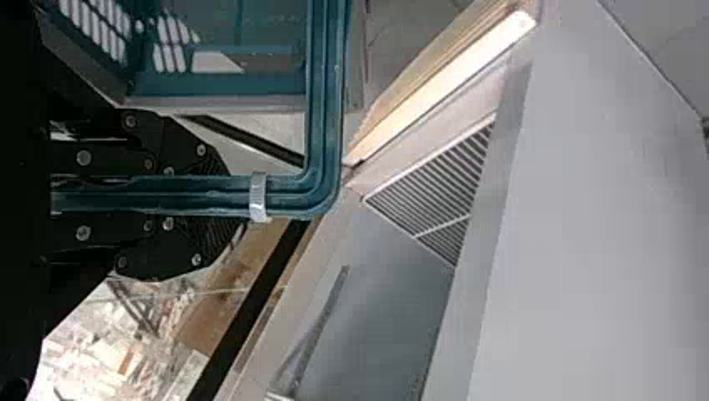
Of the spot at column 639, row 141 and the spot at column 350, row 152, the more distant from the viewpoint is the spot at column 350, row 152.
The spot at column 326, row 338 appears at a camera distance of 28.9 in.
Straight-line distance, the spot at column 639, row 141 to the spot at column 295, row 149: 28.6 in.
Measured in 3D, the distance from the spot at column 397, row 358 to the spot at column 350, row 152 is 19.2 in.
